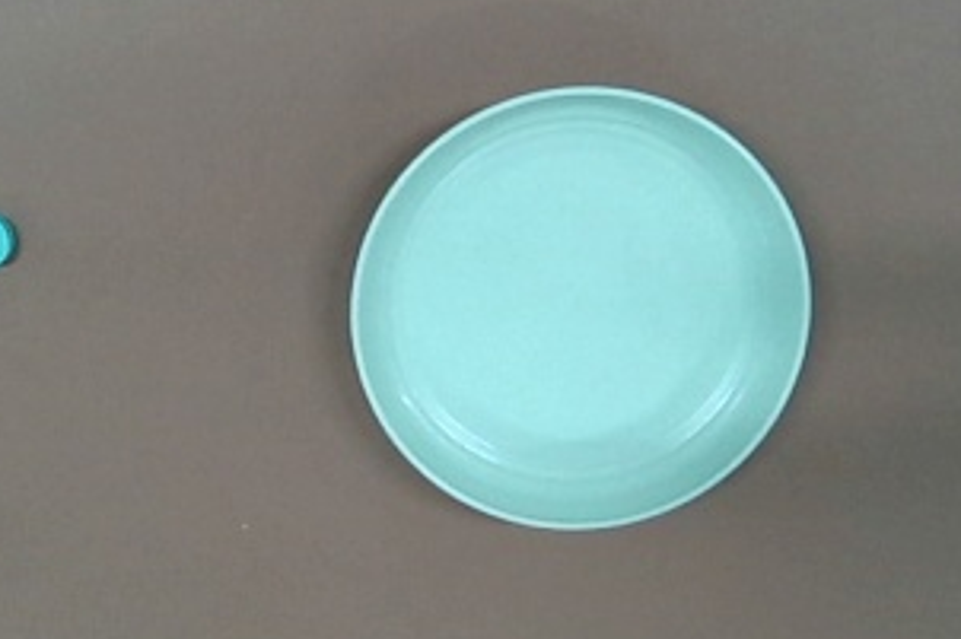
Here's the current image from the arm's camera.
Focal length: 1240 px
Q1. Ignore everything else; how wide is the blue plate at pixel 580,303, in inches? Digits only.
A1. 7.8

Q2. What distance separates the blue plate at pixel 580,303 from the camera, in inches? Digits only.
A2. 21.8

